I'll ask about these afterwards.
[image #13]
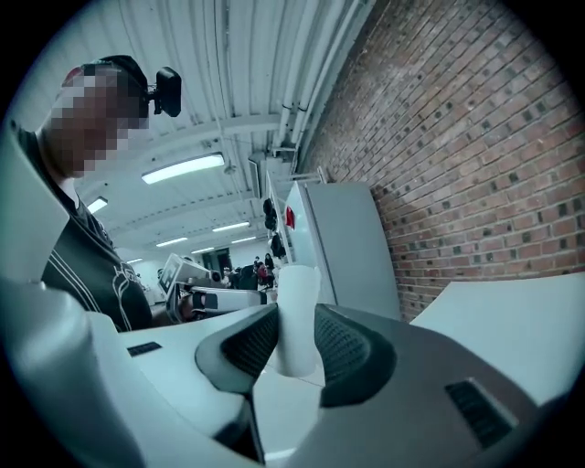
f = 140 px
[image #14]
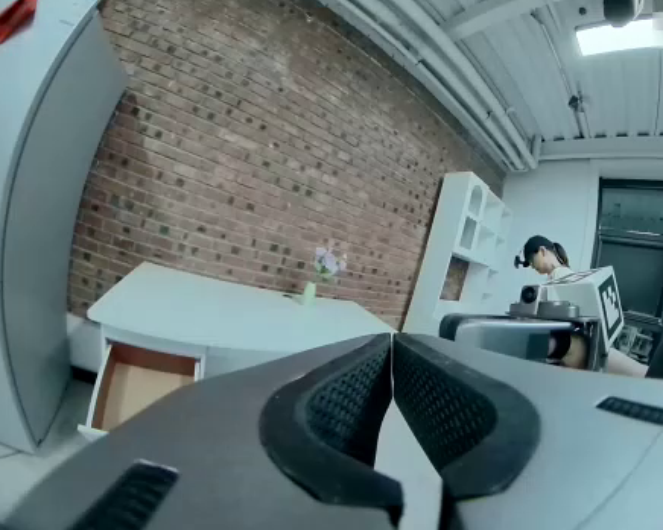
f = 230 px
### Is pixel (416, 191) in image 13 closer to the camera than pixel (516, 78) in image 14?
Yes.

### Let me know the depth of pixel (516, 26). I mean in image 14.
30.2 inches.

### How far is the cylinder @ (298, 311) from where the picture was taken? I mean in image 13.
3.9 inches.

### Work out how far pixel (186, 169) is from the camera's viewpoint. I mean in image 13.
59.3 inches.

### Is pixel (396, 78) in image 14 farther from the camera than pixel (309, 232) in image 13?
Yes.

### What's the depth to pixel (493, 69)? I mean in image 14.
49.7 inches.

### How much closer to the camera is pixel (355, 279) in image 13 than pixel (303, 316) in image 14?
15.3 inches.

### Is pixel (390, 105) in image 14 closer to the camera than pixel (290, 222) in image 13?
No.

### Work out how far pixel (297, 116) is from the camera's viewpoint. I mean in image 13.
51.5 inches.

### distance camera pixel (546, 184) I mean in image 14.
75.1 inches.

